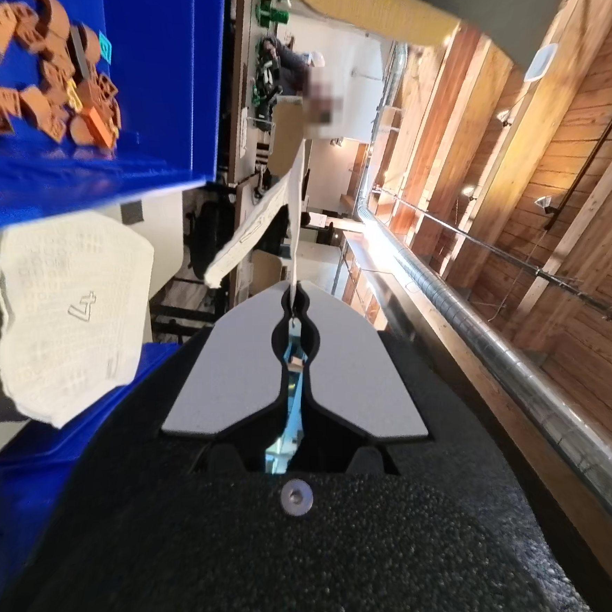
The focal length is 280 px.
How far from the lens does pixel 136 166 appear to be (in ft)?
0.720

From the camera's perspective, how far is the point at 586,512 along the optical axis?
164.3 centimetres

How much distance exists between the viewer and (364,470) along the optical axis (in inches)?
2.27

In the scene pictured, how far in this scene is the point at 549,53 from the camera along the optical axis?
2.469 metres

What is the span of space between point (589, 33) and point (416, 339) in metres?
3.090

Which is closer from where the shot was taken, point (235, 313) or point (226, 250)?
point (235, 313)

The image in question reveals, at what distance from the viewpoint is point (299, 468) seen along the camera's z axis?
0.695 metres

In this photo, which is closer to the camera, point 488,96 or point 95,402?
point 95,402

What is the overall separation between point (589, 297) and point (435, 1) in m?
2.158

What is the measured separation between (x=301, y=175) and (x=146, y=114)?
10.16 inches

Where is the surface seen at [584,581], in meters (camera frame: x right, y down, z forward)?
(1.506, 1.497, 1.611)

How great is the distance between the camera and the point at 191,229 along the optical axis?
2.047 meters

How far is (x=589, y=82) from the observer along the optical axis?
255.2 cm

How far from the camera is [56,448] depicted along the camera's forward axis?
23.7 centimetres

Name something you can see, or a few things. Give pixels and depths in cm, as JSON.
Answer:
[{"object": "torn white paper bag", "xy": [251, 227], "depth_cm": 15.8}, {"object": "blue bin", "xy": [157, 76], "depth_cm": 25.8}]

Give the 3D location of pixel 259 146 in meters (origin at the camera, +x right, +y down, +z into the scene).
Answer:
(-0.385, -1.303, 2.249)

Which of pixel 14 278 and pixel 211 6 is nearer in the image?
pixel 14 278

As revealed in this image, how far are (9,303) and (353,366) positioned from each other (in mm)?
241
